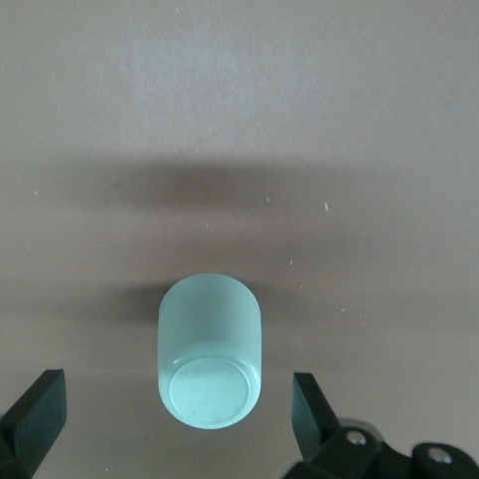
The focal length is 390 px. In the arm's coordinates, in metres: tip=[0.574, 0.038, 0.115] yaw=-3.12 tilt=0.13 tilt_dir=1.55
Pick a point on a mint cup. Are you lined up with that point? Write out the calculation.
Mint cup: pixel (210, 326)
Going straight down, the gripper lands at: (190, 315)
Offset right in the picture ≈ 0.012 m
Offset up in the picture ≈ -0.002 m
Picture right, in the arm's axes = (cos(yaw), sin(yaw)) = (cos(-3.12), sin(-3.12)) = (-1.000, -0.022)
Picture up, in the arm's axes = (-sin(yaw), cos(yaw)) = (0.022, -1.000)
Move = offset right × picture right + offset up × picture up = 0.012 × (-1.000, -0.022) + (-0.002) × (0.022, -1.000) = (-0.012, 0.002) m
New position = tip + move = (0.574, 0.038) + (-0.012, 0.002) = (0.562, 0.040) m
Distance to move = √((-0.012)² + 0.002²) = 0.012 m
Lined up (within 0.02 m)? 0.012 < 0.02, so yes
